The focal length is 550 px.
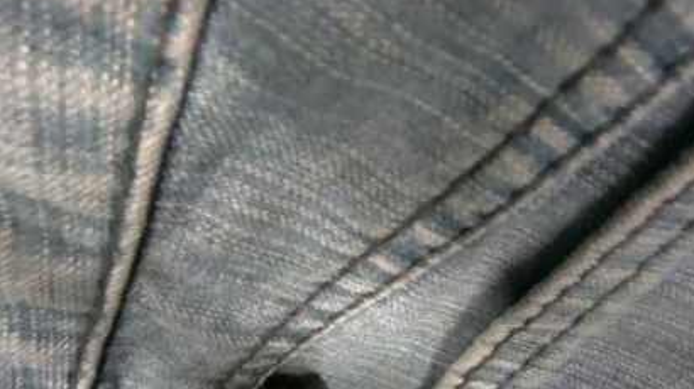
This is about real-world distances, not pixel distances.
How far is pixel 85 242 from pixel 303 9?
4.7 cm

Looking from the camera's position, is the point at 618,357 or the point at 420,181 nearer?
the point at 420,181

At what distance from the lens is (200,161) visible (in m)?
0.079

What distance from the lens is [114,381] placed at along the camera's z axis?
0.091 meters

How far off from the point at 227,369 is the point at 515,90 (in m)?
0.065

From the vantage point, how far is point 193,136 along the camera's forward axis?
77 mm

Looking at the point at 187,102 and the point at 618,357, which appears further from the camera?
the point at 618,357

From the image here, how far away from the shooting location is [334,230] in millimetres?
86

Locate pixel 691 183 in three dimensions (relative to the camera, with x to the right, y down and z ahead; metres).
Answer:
(0.054, -0.002, 0.091)

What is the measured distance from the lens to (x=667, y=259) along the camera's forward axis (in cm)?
9.7

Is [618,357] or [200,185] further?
[618,357]

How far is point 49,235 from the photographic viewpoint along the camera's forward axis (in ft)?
0.261

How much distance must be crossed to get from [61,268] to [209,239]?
23mm

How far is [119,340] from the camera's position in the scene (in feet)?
0.289

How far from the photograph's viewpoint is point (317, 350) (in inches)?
3.75

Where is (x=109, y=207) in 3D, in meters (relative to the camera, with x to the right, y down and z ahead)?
(-0.035, 0.002, 0.078)

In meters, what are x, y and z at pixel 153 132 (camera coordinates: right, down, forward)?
(-0.027, -0.009, 0.075)

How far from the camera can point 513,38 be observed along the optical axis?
0.078 m

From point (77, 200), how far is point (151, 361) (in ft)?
0.103
